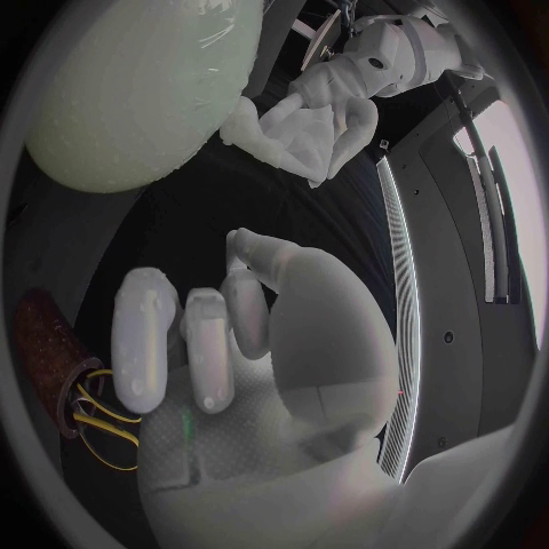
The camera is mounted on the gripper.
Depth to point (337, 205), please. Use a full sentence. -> Relative to the camera, point (337, 205) sits at a depth of 107.3 cm.
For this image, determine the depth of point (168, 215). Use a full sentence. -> The distance between the lens and point (168, 215) is 49.5 cm.
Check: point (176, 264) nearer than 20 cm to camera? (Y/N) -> N
